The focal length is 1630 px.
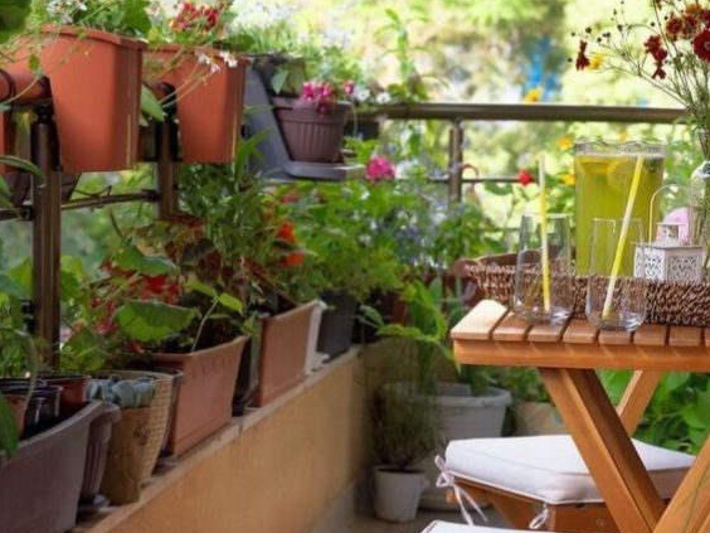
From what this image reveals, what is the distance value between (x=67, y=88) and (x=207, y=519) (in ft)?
3.18

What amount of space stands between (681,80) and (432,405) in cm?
196

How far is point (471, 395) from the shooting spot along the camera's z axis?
4745mm

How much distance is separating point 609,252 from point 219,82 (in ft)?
2.73

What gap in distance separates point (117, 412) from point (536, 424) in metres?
2.53

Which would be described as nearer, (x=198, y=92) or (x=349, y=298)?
(x=198, y=92)

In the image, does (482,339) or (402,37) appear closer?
(482,339)

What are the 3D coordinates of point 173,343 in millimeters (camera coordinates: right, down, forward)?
(-338, 143, 3045)

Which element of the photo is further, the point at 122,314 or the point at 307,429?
the point at 307,429

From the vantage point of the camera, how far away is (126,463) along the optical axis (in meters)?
2.60

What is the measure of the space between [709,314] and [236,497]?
1.17 metres

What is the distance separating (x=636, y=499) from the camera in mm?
2569

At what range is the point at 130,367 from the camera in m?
2.84

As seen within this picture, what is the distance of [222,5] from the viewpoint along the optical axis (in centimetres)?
311

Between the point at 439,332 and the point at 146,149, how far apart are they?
5.08 feet

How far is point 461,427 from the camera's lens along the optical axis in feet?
15.2

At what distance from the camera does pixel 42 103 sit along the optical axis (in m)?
2.51

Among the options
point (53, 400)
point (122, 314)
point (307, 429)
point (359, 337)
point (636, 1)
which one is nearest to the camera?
point (53, 400)

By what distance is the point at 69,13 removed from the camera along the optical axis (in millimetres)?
2513

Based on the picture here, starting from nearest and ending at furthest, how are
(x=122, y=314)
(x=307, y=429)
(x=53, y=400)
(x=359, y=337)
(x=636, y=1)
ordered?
(x=53, y=400) < (x=122, y=314) < (x=307, y=429) < (x=359, y=337) < (x=636, y=1)

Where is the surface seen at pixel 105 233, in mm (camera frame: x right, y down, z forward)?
(-1492, -196, 9820)

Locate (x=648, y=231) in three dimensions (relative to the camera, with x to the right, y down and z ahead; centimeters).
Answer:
(51, -6, 282)

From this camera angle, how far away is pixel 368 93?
4471 mm
